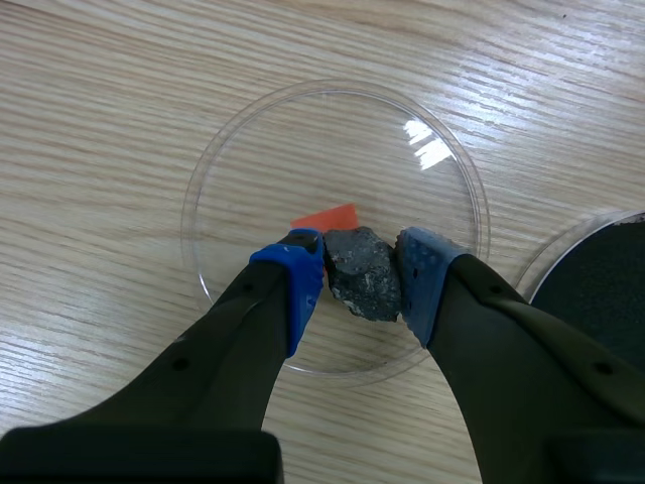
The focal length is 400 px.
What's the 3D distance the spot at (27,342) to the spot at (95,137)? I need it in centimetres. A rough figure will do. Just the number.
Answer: 8
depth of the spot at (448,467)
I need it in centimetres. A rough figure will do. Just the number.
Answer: 14
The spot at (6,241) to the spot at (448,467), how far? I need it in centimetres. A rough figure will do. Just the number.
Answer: 17
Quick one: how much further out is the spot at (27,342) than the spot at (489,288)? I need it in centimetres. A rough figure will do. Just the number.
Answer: 4
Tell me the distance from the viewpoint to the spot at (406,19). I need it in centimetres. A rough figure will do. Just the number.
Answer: 13
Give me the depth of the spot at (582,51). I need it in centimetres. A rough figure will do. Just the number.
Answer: 13
